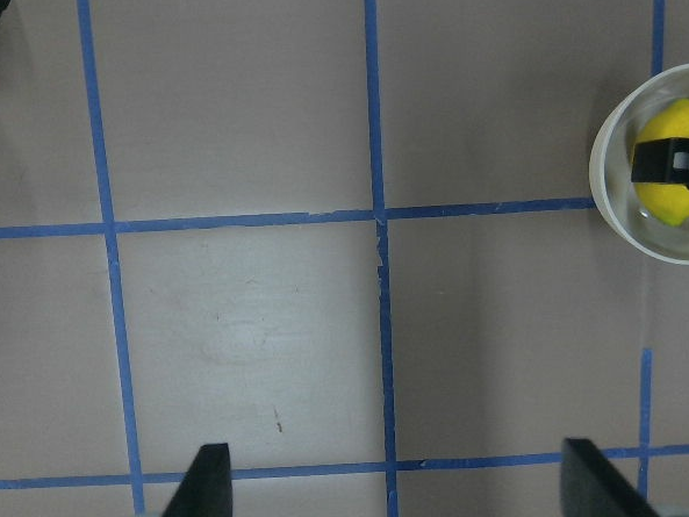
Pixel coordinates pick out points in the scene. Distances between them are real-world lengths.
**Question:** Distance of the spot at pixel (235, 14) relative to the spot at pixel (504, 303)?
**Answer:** 13.5 inches

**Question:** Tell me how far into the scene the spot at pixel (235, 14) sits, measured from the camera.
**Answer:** 17.8 inches

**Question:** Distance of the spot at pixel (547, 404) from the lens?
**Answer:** 19.8 inches

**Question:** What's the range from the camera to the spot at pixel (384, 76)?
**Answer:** 18.1 inches

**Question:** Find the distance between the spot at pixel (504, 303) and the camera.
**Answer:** 19.2 inches

